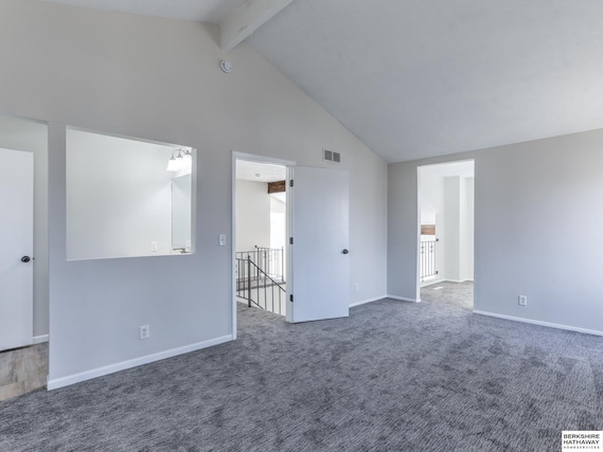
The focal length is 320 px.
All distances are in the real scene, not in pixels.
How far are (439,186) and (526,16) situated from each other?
17.2ft

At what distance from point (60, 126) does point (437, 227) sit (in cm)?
728

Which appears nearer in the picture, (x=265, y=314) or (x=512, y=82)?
(x=512, y=82)

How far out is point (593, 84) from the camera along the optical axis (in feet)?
10.3

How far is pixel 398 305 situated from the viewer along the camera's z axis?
5.21 meters

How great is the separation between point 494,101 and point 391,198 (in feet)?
7.76

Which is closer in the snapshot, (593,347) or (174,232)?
(593,347)

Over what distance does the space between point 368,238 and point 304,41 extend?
3142 millimetres

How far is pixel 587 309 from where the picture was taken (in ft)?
12.5

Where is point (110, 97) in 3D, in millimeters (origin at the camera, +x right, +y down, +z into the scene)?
(-1719, -1155, 2875)

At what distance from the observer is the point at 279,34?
360cm

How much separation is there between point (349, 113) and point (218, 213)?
248cm

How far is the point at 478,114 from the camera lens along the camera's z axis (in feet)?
13.0

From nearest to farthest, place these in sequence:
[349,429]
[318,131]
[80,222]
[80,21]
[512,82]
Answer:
[349,429] < [80,21] < [512,82] < [80,222] < [318,131]

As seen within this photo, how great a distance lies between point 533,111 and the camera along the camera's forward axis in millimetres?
3692

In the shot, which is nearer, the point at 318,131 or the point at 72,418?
the point at 72,418

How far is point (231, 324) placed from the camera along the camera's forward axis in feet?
12.1

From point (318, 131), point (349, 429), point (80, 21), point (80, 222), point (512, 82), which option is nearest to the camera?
point (349, 429)

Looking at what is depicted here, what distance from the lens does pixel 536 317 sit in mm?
4191

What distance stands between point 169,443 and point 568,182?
16.3 ft

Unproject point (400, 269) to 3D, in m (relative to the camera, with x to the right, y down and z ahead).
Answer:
(1.75, 0.77, 5.62)

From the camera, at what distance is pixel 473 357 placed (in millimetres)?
3143

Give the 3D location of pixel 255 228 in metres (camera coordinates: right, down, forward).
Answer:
(-1.16, 0.06, 8.09)
